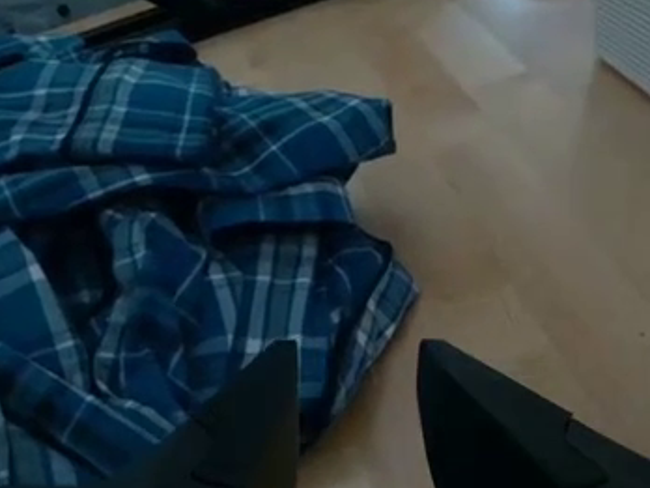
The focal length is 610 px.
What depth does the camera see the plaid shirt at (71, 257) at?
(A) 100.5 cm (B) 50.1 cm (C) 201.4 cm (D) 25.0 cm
(D) 25.0 cm
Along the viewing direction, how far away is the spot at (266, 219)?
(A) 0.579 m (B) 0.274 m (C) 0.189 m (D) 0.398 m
(B) 0.274 m
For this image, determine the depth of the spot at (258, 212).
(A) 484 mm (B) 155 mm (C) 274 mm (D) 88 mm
(C) 274 mm
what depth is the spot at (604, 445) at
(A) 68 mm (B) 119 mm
(A) 68 mm
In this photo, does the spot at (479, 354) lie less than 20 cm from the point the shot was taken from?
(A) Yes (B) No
(B) No
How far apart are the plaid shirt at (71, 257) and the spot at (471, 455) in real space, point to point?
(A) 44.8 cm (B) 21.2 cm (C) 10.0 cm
(B) 21.2 cm
